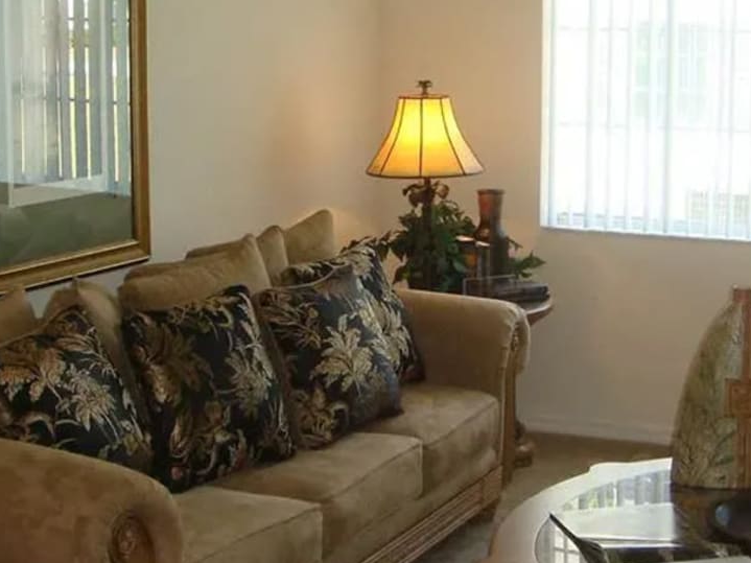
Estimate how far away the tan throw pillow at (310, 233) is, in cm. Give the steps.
Endpoints: (284, 241), (335, 232)
Physical size ≈ 16.0 cm
Size in the image = sqrt((335 - 284)^2 + (241 - 232)^2) = 52 px
Focal length ≈ 1520 px
Distance = focal length * physical size / size in the image = 1520 * 16.0 / 52 = 467.7 cm
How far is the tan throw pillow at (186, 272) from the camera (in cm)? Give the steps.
Endpoints: (120, 305), (263, 259)
Physical size ≈ 39.5 cm
Size in the image = sqrt((263 - 120)^2 + (305 - 259)^2) = 150 px
Distance = focal length * physical size / size in the image = 1520 * 39.5 / 150 = 400.3 cm
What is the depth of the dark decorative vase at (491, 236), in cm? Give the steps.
Endpoints: (488, 188), (496, 276)
Physical size ≈ 31.0 cm
Size in the image = sqrt((496 - 488)^2 + (276 - 188)^2) = 88 px
Distance = focal length * physical size / size in the image = 1520 * 31.0 / 88 = 535.5 cm
